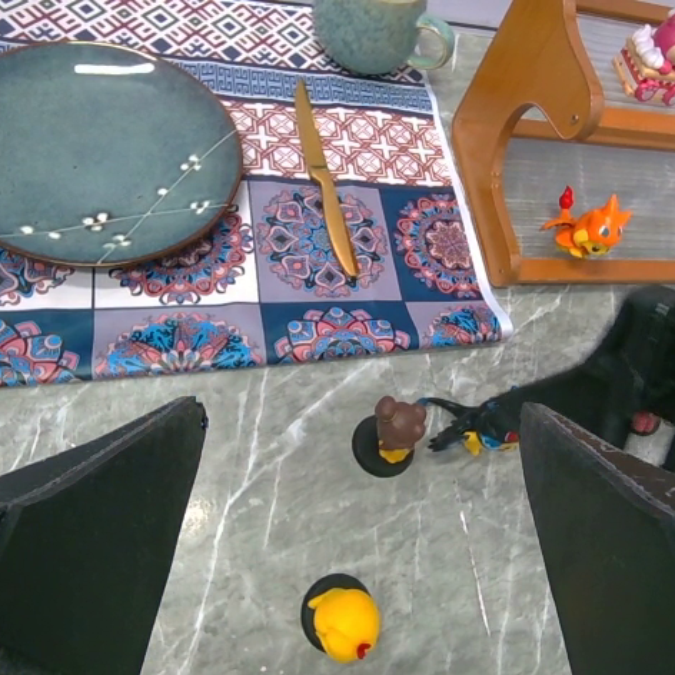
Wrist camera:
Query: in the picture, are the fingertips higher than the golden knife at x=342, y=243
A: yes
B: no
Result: B
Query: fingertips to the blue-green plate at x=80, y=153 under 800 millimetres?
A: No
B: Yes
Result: B
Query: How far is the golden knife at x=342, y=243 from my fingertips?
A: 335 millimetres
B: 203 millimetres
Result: A
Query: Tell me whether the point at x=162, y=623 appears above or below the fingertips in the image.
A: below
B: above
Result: A
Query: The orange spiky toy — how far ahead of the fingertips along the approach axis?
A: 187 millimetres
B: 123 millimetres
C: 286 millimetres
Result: C
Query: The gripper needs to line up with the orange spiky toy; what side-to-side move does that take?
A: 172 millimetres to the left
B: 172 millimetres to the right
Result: B
